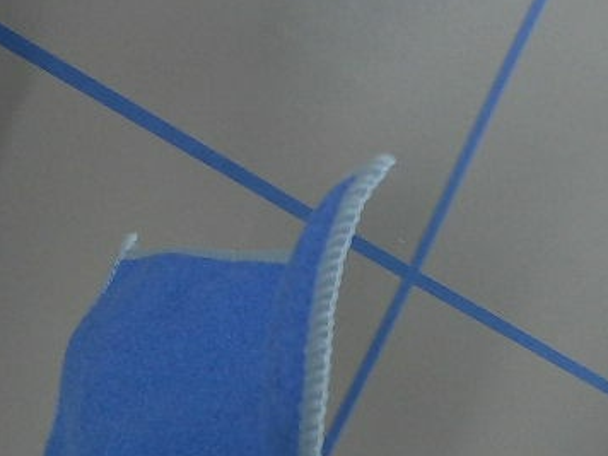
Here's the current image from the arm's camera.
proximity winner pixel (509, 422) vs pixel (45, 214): Pixel (45, 214).
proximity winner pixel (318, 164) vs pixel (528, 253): Pixel (318, 164).
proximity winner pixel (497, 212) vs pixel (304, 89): Pixel (304, 89).
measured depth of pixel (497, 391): 625 millimetres.
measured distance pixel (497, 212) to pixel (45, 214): 328 millimetres.
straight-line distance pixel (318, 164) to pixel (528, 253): 194 millimetres.
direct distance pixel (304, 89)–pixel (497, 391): 283 millimetres.
